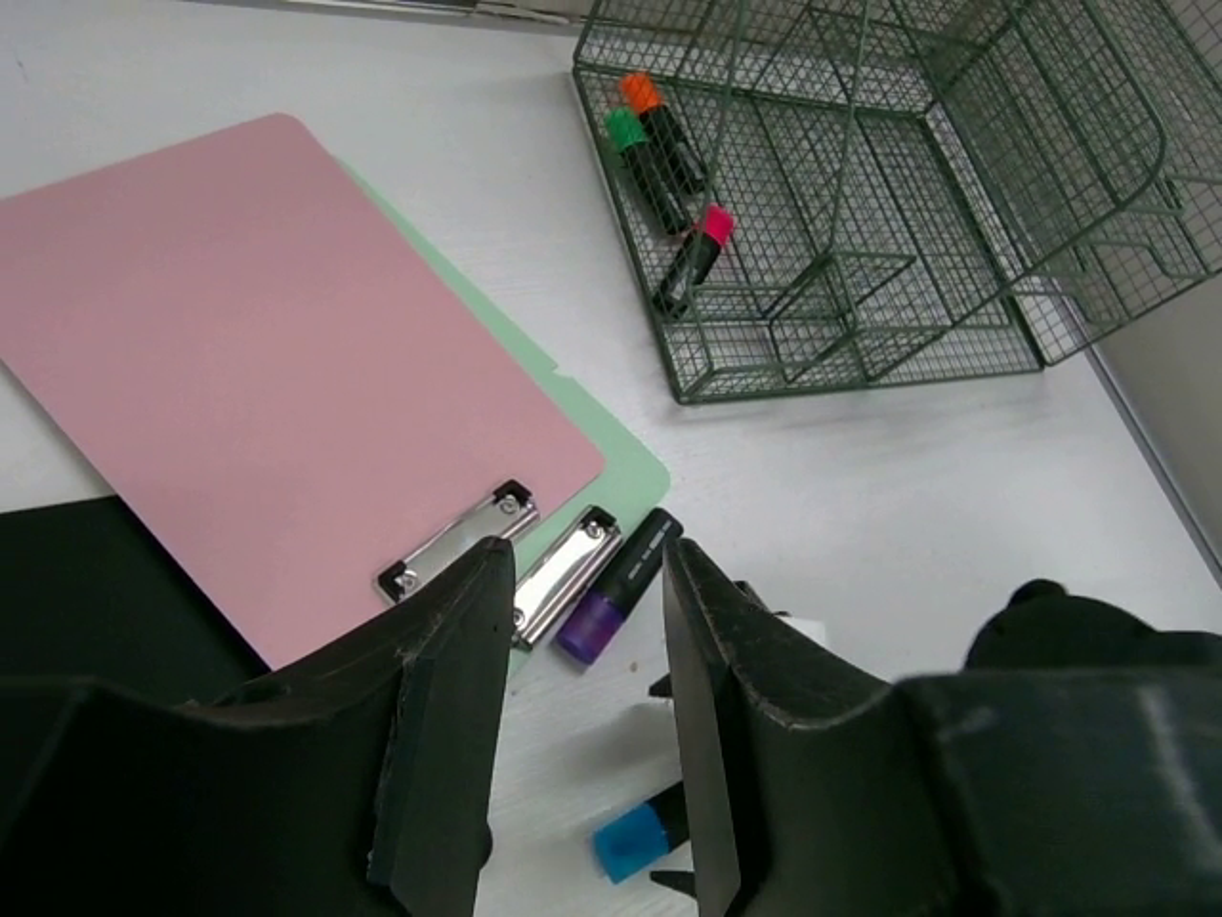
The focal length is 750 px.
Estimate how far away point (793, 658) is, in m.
0.085
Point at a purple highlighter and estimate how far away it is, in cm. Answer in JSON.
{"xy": [625, 577], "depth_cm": 42.4}
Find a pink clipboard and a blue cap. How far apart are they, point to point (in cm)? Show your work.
Pink clipboard: at (273, 381), depth ~ 39.9 cm
Blue cap: at (634, 841), depth ~ 36.9 cm
Difference in the image plane ~ 30.2 cm
Depth difference = 39.9 - 36.9 = 3.0 cm
Straight-line distance = sqrt(difference in the image plane**2 + depth difference**2) = sqrt(30.2**2 + 3.0**2) = 30.3 cm
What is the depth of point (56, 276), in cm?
37.8
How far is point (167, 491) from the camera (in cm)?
35.6
